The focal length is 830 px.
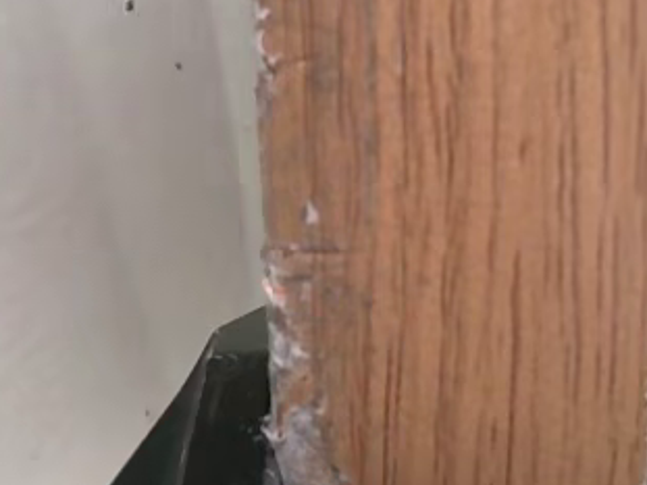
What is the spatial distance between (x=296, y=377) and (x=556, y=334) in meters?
0.02

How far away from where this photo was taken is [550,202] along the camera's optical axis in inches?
2.17

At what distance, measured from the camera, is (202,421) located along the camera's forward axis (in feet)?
0.23

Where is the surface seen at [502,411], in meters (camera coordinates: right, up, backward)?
(0.012, -0.012, -0.056)

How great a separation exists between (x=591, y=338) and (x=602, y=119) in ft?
0.05

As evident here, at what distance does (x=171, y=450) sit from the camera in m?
0.07

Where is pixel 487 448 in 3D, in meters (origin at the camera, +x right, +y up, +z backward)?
(0.012, -0.014, -0.057)

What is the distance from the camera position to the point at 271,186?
2.33 inches

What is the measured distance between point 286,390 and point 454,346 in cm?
1.3

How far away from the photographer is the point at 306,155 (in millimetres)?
57

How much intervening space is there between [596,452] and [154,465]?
35mm

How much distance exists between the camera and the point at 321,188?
0.186ft

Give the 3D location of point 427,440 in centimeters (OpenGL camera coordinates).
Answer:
(0.7, -1.4, -5.7)

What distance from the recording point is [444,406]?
0.185ft

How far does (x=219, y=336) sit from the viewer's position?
0.08 m

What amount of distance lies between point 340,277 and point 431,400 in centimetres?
1.1

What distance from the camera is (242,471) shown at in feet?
0.21
